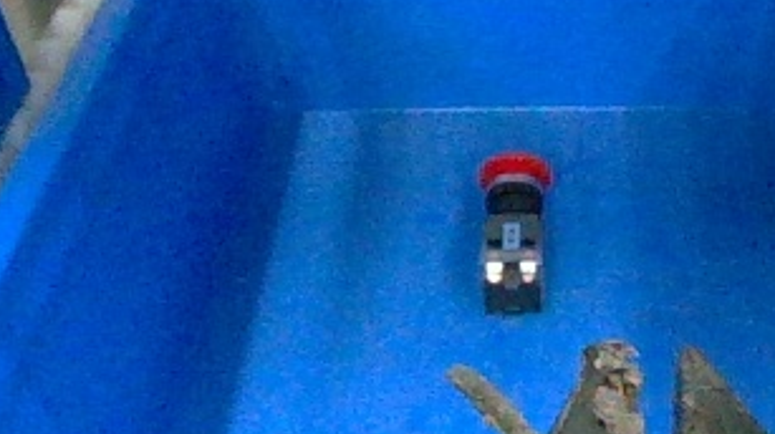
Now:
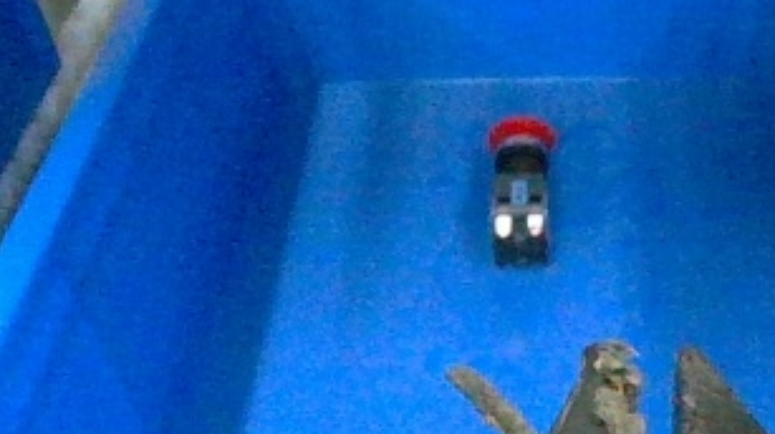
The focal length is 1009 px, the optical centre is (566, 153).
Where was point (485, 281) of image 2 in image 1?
[474, 330]
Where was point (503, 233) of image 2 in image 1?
[494, 279]
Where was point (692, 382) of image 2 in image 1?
on the gripper
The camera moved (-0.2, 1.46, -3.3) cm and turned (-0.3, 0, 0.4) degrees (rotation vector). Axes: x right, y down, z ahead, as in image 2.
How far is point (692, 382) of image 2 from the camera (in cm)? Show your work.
Match in image 1: it moves with the camera, so can't triangulate
Depth by eye ≈ 9.1 cm
